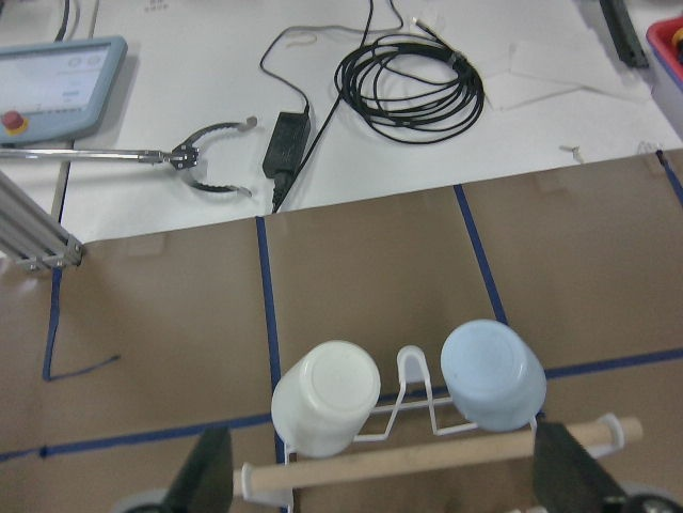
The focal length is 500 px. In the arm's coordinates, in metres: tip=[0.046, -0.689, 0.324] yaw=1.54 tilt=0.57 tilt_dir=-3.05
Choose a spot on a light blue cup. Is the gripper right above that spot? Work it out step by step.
Light blue cup: pixel (494, 376)
Where the gripper would land: (389, 477)
Offset right in the image ~ 0.083 m
Offset up in the image ~ 0.065 m
Image right, in the arm's axes = (cos(yaw), sin(yaw)) = (cos(1.54), sin(1.54)) = (0.031, 1.000)
Image up, in the arm's axes = (-sin(yaw), cos(yaw)) = (-1.000, 0.031)
Move = offset right * image right + offset up * image up = 0.083 * (0.031, 1.000) + 0.065 * (-1.000, 0.031) = (-0.062, 0.085) m
New position = tip + move = (0.046, -0.689) + (-0.062, 0.085) = (-0.016, -0.604) m
Length of the move = sqrt((-0.062)**2 + 0.085**2) = 0.105 m
Lined up (within 0.02 m)? 0.105 >= 0.02, so no
